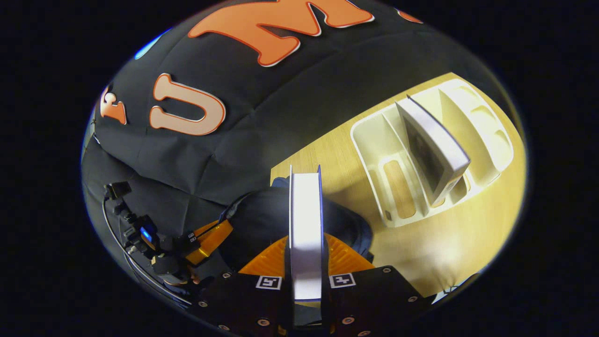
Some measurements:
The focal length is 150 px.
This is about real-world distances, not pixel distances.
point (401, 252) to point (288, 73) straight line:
61 centimetres
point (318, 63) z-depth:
30 centimetres
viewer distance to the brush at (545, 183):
not in view
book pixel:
(306, 220)
